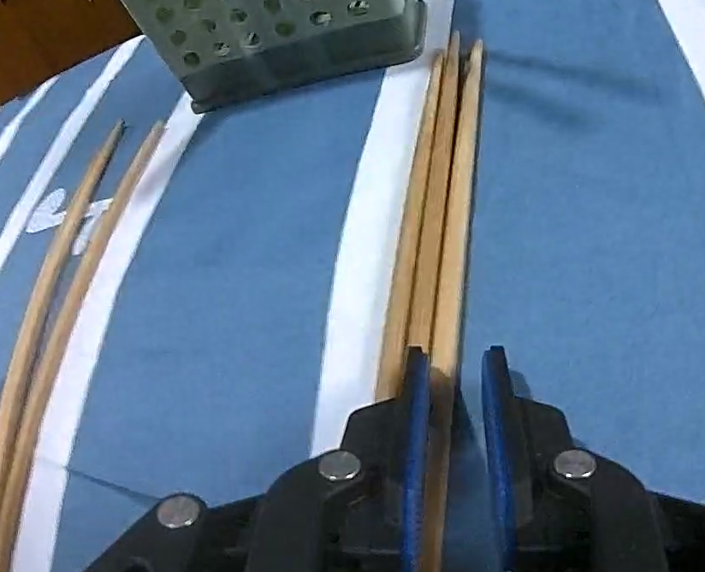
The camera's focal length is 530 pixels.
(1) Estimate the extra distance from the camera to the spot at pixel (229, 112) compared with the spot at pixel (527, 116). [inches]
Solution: 3.1 inches.
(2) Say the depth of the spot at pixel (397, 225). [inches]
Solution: 6.9 inches.
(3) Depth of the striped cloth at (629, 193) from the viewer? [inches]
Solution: 5.8 inches.
